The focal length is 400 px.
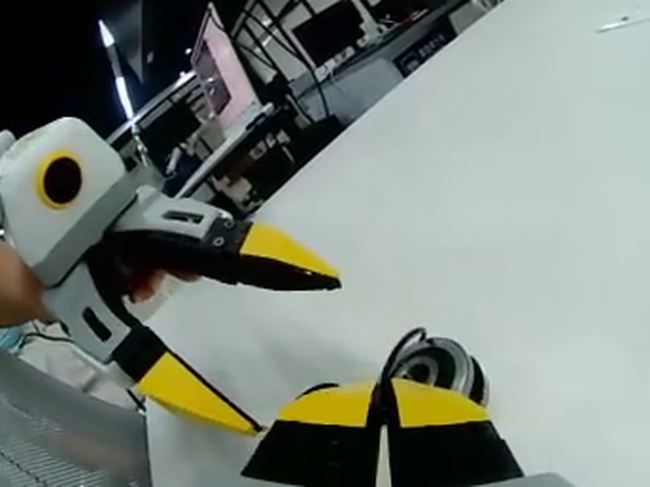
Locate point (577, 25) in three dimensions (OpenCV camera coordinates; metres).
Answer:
(0.310, -0.266, 0.370)

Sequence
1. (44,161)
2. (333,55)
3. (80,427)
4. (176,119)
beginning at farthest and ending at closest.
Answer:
(176,119), (333,55), (80,427), (44,161)

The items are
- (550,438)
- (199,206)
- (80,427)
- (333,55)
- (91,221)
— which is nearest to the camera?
(550,438)

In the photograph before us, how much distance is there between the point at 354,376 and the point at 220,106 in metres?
0.835

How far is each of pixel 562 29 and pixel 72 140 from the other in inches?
21.06

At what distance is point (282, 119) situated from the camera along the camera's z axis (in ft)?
2.652

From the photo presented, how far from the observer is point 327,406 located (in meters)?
0.091

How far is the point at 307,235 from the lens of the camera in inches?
16.30

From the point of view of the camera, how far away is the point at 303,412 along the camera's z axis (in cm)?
8.9

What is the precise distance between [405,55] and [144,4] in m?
1.674

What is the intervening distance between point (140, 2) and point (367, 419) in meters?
0.731

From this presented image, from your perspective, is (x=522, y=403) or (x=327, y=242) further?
(x=327, y=242)

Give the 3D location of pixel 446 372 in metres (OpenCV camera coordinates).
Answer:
(0.043, 0.048, 0.137)

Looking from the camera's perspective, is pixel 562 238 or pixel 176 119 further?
pixel 176 119

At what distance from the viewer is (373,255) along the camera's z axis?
28.8 cm

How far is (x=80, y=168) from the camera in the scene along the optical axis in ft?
0.563

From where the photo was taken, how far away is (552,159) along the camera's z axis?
220mm

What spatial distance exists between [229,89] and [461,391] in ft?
2.626

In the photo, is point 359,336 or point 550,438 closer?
point 550,438

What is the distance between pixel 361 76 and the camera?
2.089m

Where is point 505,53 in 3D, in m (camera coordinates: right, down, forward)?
(0.243, -0.256, 0.461)

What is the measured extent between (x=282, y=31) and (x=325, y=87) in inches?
93.77

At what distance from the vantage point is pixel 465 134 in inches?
13.56
